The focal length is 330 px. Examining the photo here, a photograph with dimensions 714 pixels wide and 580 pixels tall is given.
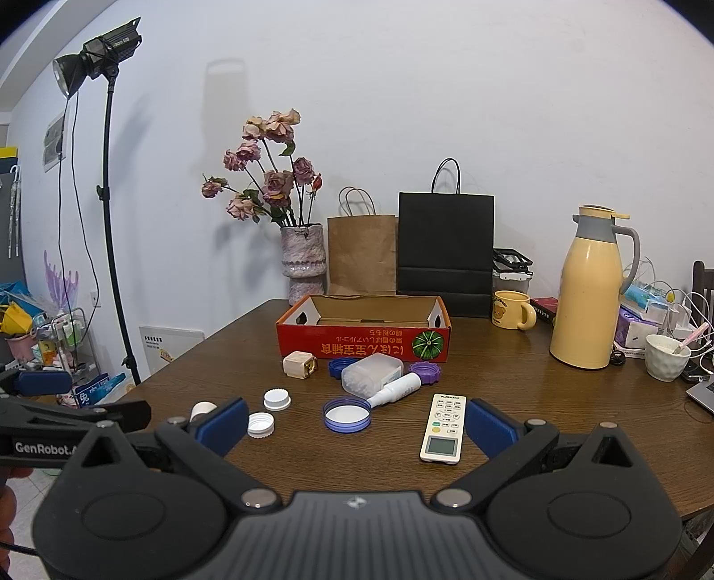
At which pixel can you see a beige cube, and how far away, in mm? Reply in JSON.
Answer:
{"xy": [299, 365], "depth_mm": 560}

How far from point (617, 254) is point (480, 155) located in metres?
0.51

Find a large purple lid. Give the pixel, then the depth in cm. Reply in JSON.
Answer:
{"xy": [347, 414], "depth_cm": 46.0}

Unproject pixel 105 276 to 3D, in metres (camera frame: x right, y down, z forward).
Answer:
(-1.281, -0.232, 1.312)

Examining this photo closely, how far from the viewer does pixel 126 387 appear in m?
1.37

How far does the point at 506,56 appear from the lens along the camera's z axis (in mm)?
684

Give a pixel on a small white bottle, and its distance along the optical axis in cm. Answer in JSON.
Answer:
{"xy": [397, 389], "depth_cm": 48.7}

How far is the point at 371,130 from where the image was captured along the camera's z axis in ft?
2.85

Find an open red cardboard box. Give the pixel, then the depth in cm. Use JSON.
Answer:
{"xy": [364, 344], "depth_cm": 61.9}

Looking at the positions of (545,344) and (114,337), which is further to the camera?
(114,337)

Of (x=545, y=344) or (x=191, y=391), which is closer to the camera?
(x=191, y=391)

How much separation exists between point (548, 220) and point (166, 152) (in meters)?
1.39

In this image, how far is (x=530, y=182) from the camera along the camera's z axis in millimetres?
814

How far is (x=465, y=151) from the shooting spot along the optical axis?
83.0cm

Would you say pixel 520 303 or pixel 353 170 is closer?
pixel 520 303

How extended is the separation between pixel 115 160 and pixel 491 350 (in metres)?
1.68

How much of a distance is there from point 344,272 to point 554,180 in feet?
2.31

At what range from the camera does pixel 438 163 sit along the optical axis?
33.94 inches

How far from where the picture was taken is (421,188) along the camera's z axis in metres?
0.90

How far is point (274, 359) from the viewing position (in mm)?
649

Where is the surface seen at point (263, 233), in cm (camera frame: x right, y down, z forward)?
(-31.8, -29.9, 105.6)

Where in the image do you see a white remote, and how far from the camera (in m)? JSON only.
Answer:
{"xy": [443, 428], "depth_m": 0.399}
